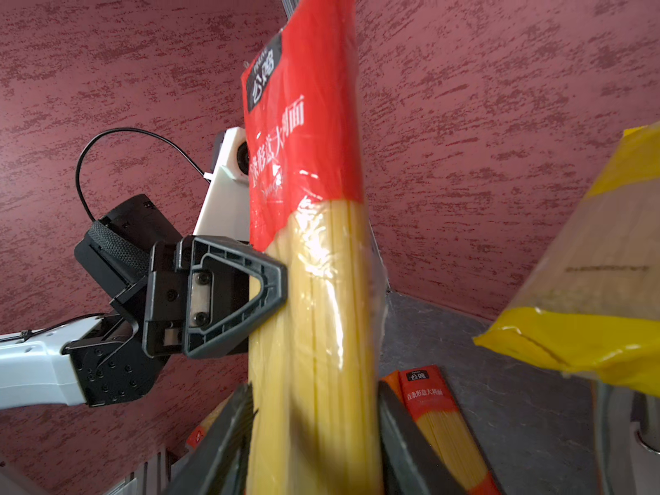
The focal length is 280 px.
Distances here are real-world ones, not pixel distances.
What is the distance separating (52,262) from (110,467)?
17.18 inches

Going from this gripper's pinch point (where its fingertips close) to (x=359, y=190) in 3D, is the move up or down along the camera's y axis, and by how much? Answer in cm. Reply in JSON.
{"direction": "up", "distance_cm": 6.7}

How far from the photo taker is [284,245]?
11.7 centimetres

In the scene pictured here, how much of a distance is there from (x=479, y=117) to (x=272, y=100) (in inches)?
19.41

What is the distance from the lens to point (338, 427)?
8.1 cm

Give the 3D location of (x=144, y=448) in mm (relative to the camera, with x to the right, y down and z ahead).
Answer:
(-428, 433, 618)

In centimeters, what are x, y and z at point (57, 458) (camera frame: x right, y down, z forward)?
(-55.5, 40.3, 53.3)

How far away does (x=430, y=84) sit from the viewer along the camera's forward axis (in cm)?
53.9

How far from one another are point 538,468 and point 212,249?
505 mm

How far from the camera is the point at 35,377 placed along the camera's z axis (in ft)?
0.72

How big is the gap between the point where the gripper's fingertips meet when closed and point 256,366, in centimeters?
4.7

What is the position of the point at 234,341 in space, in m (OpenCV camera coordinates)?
(-0.051, 0.046, 0.145)

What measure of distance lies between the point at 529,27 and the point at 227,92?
58.4 centimetres

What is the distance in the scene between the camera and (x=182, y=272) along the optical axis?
6.43 inches

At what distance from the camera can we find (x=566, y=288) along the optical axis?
135 mm

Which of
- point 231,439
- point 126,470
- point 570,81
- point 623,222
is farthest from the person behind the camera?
point 126,470

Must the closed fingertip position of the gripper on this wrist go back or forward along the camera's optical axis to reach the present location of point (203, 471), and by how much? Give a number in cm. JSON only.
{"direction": "back", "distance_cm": 3.6}

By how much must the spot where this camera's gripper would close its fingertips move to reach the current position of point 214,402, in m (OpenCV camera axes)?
(-0.287, 0.322, 0.603)

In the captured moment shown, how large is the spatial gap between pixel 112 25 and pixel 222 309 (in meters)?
0.69

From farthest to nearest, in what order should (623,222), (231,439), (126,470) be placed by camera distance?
1. (126,470)
2. (623,222)
3. (231,439)

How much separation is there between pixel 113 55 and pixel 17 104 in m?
0.19

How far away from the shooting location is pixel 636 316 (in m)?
0.11

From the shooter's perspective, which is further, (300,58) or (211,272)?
(211,272)

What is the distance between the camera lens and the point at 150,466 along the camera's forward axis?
605mm

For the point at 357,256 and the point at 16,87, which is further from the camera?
the point at 16,87

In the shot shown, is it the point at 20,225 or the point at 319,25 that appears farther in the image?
the point at 20,225

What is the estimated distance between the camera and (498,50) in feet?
1.43
